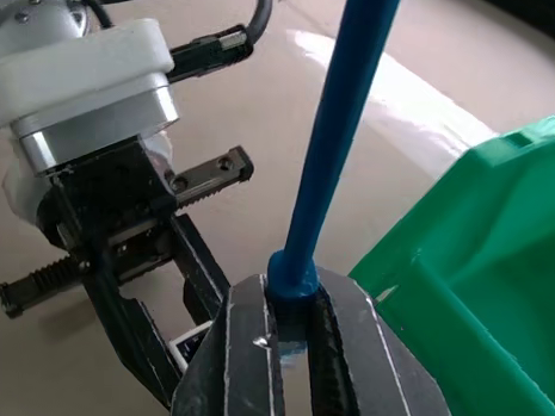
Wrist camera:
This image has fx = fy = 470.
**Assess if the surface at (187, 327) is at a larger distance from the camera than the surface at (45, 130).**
yes

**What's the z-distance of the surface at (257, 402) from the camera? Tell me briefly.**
About 59 millimeters from the camera.

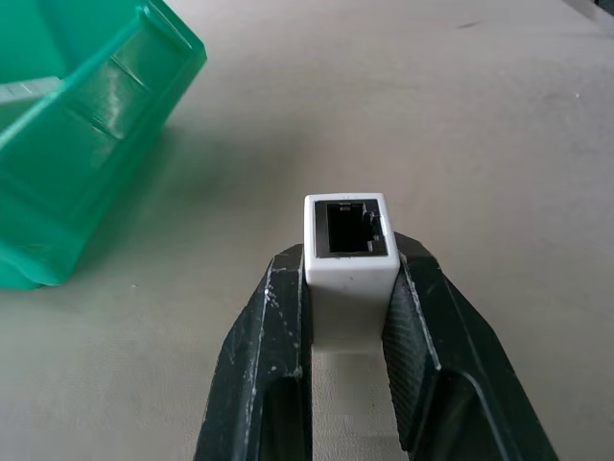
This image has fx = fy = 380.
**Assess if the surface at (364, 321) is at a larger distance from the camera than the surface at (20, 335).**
no

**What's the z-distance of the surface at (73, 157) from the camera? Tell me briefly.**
About 104 millimeters from the camera.

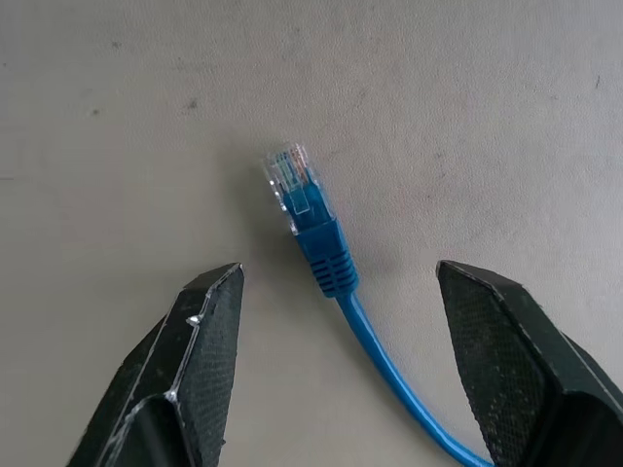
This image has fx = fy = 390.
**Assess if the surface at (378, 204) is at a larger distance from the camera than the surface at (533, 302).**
yes

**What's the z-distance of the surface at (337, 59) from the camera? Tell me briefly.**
About 101 millimeters from the camera.

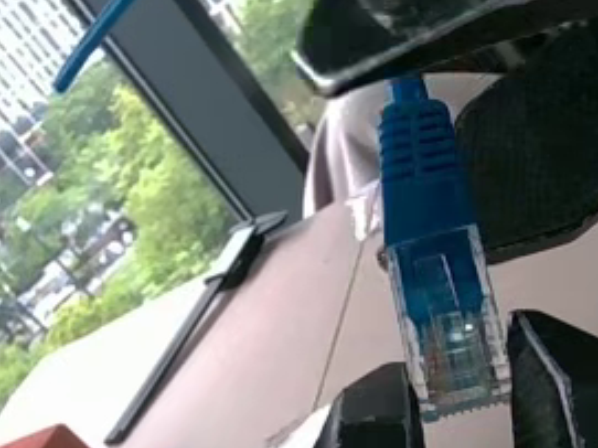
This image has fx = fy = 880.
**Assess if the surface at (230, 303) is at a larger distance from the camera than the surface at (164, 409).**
yes

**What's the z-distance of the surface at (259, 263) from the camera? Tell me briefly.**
About 704 millimeters from the camera.

